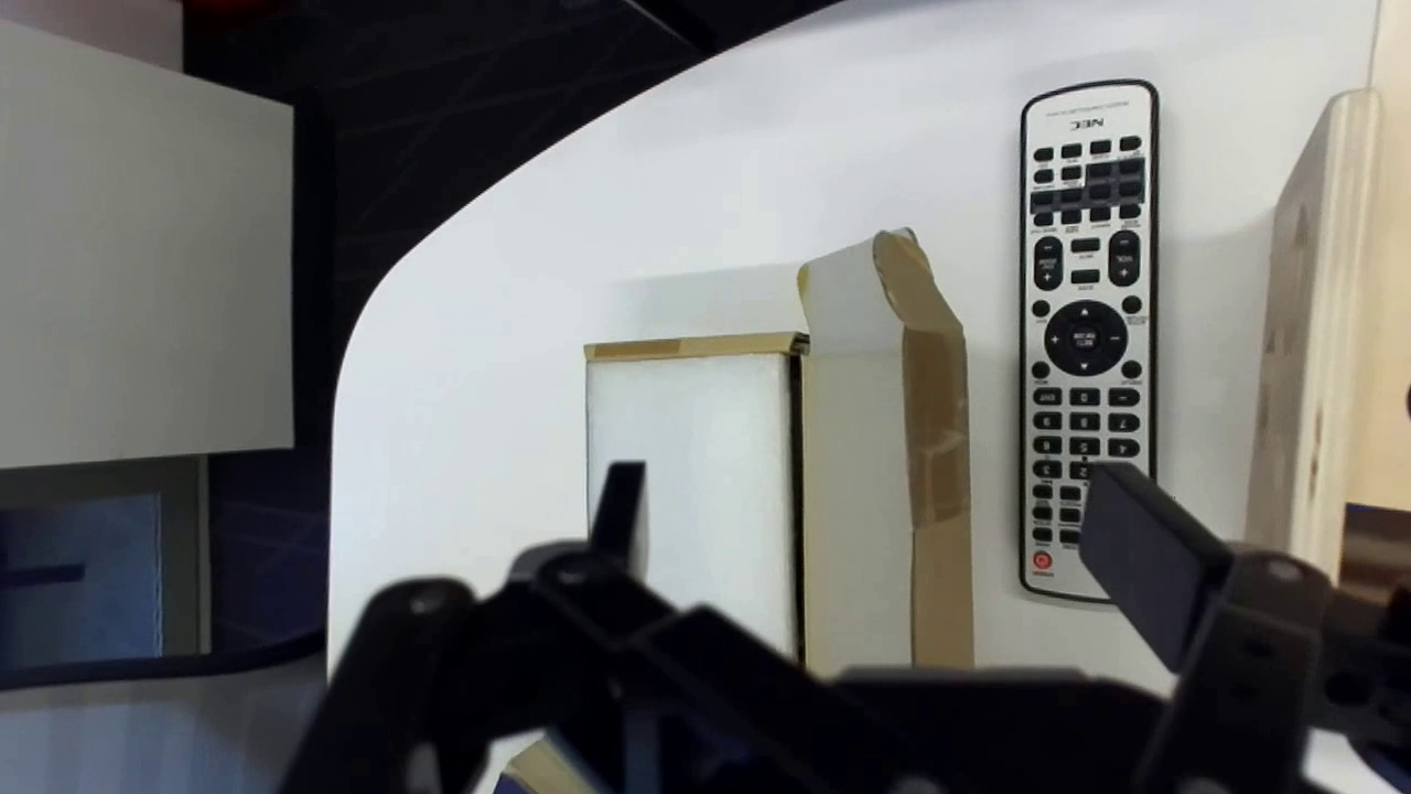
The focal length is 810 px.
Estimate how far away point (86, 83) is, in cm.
140.0
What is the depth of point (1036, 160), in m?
0.32
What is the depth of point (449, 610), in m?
0.10
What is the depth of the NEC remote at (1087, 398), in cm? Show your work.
Real span ≈ 20.5 cm
Opposite edges: (1086, 600), (1089, 83)
Span in pixels = √((1089 − 1086)² + (600 − 83)²) = 517 px
Depth = focal length × real span / span in pixels = 810 × 20.5 / 517 = 32.1 cm
